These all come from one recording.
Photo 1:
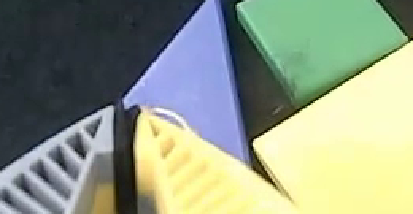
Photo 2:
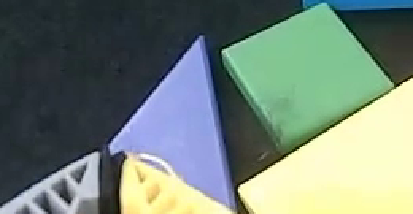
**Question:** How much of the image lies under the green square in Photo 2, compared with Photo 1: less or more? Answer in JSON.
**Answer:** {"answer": "less"}

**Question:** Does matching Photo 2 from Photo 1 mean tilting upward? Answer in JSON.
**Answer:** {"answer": "yes"}

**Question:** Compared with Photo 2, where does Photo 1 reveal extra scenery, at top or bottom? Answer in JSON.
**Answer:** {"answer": "bottom"}

